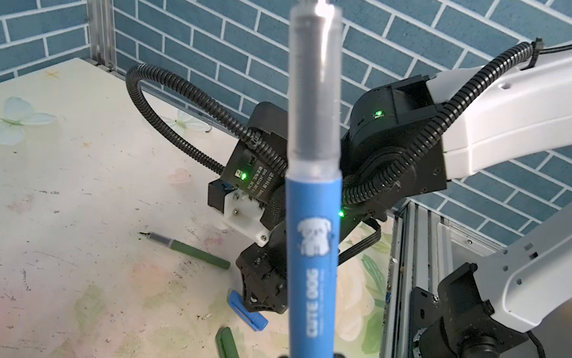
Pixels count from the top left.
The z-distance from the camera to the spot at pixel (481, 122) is 7.5 inches.
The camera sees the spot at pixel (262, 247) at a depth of 12.7 inches.
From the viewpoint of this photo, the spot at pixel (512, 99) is 7.2 inches away.
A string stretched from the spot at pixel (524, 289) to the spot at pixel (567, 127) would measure 6.5 inches.
